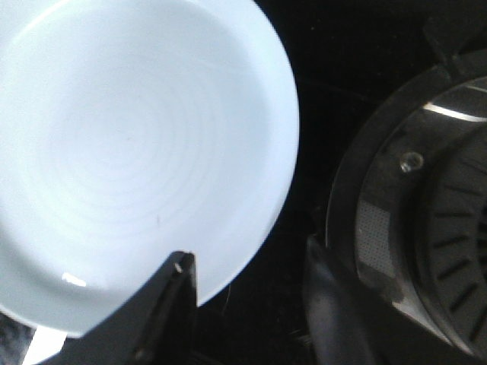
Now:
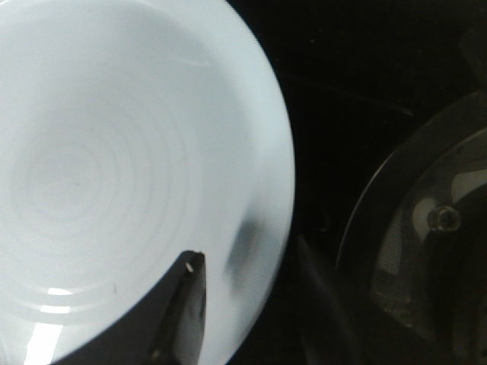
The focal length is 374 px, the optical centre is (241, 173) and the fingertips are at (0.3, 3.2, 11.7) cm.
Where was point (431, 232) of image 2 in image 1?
[401, 171]
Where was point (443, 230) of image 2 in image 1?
[410, 169]
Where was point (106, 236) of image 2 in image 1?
[151, 182]
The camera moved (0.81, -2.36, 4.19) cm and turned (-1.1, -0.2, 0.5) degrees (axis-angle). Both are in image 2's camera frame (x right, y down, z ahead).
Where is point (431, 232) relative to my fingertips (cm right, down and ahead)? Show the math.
In image 1: (401, 171)
Lens distortion: small
Corrected for the turn = (401, 171) rotated by (1.1, 0.2, -0.5) degrees = (403, 162)
Shift in y = 162 - 232 = -70 px
Pixels from centre = 162 - 173 = -11 px
Depth = (focal length × move down - pixels from centre × move ahead) / shift = (374 × (-2.36) - (-11) × 4.19) / (-70) = (-882.64 - (-46.09)) / (-70) = -836.55 / (-70) = 12.0 cm
Right of the camera = (x - centre x) × depth / focal length = (431 - 241) × 12.0 / 374 = 6.1 cm
Down from the camera = (y - centre y) × depth / focal length = (232 - 173) × 12.0 / 374 = 1.9 cm
Offset = (right, down, depth) - fingertips = (6.1, 1.9, 12.0) - (0.3, 3.2, 11.7) = (5.8, -1.3, 0.3) cm
Between the fingers? no
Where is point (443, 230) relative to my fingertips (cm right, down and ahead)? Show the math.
In image 1: (410, 169)
Lens distortion: small
Corrected for the turn = (410, 169) rotated by (1.1, 0.2, -0.5) degrees = (412, 160)
Shift in y = 160 - 230 = -70 px
Pixels from centre = 160 - 173 = -13 px
Depth = (focal length × move down - pixels from centre × move ahead) / shift = (374 × (-2.36) - (-13) × 4.19) / (-70) = (-882.64 - (-54.47)) / (-70) = -828.17 / (-70) = 11.8 cm
Right of the camera = (x - centre x) × depth / focal length = (443 - 241) × 11.8 / 374 = 6.4 cm
Down from the camera = (y - centre y) × depth / focal length = (230 - 173) × 11.8 / 374 = 1.8 cm
Offset = (right, down, depth) - fingertips = (6.4, 1.8, 11.8) - (0.3, 3.2, 11.7) = (6.1, -1.4, 0.1) cm
Between the fingers? no
